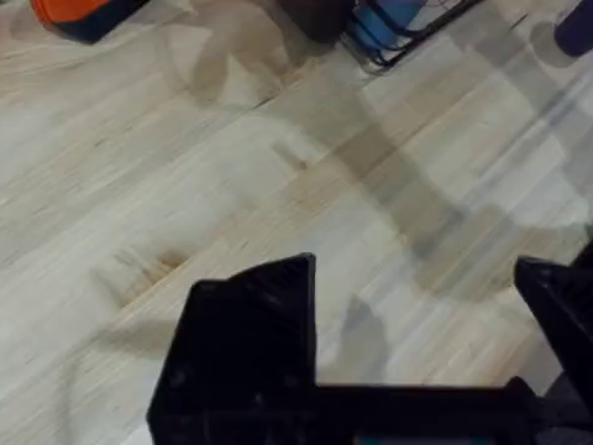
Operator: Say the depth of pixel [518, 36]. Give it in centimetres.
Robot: It's about 62.7 cm away.
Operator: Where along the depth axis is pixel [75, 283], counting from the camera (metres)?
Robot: The depth is 0.417 m.
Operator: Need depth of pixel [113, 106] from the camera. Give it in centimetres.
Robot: Maybe 47.2 cm.
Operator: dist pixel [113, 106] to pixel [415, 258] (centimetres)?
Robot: 35.9 cm or so.
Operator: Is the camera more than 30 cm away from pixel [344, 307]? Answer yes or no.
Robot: yes
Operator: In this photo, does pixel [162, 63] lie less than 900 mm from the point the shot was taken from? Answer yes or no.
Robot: yes
